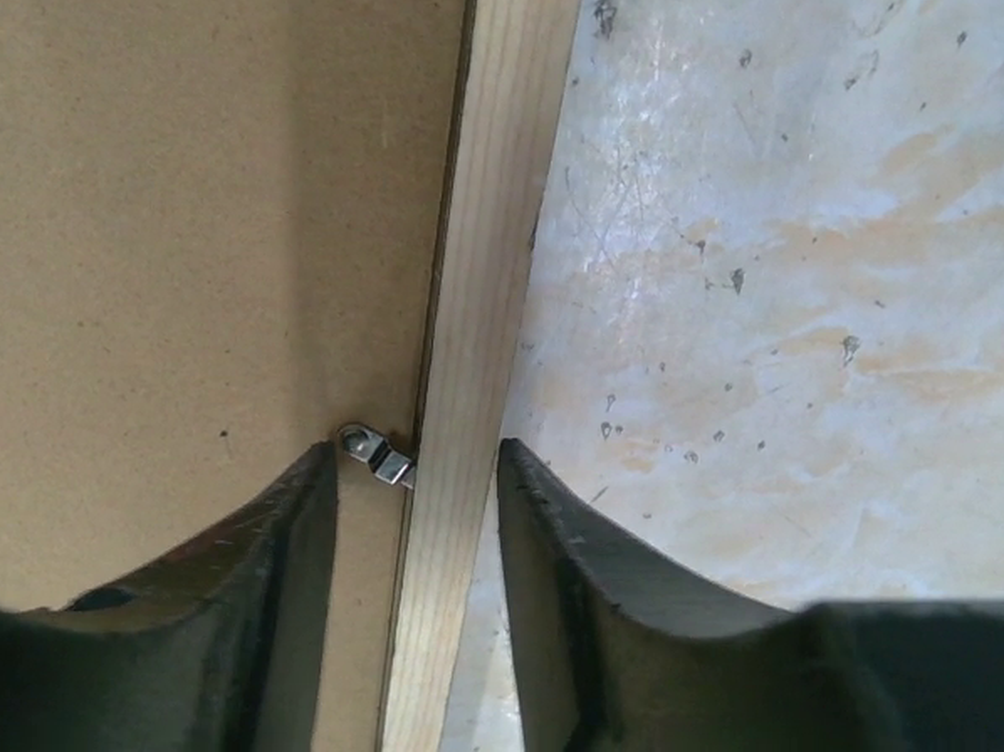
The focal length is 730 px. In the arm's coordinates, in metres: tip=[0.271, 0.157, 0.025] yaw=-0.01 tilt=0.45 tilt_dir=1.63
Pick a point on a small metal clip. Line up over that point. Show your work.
Small metal clip: at (365, 442)
Spot straight below the gripper: (417, 453)
Gap right in the picture ~ -0.011 m
Gap up in the picture ~ -0.001 m
Picture right, in the arm's axes = (cos(yaw), sin(yaw)) = (cos(-0.01), sin(-0.01)) = (1.000, -0.010)
Picture up, in the arm's axes = (-sin(yaw), cos(yaw)) = (0.010, 1.000)
Move = gap right * picture right + gap up * picture up = -0.011 * (1.000, -0.010) + (-0.001) * (0.010, 1.000) = (-0.011, -0.001) m
New position = tip + move = (0.271, 0.157) + (-0.011, -0.001) = (0.260, 0.156) m
Distance to move = sqrt((-0.011)**2 + (-0.001)**2) = 0.011 m
Already lined up (within 0.02 m)? 0.011 < 0.02, so yes
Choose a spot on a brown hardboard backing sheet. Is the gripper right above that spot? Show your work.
Brown hardboard backing sheet: at (83, 168)
Spot straight below the gripper: (417, 453)
Gap right in the picture ~ -0.060 m
Gap up in the picture ~ 0.056 m
Picture right, in the arm's axes = (cos(yaw), sin(yaw)) = (cos(-0.01), sin(-0.01)) = (1.000, -0.010)
Picture up, in the arm's axes = (-sin(yaw), cos(yaw)) = (0.010, 1.000)
Move = gap right * picture right + gap up * picture up = -0.060 * (1.000, -0.010) + 0.056 * (0.010, 1.000) = (-0.059, 0.057) m
New position = tip + move = (0.271, 0.157) + (-0.059, 0.057) = (0.212, 0.214) m
Distance to move = sqrt((-0.059)**2 + 0.057**2) = 0.082 m
Lined up (within 0.02 m)? 0.082 >= 0.02, so no
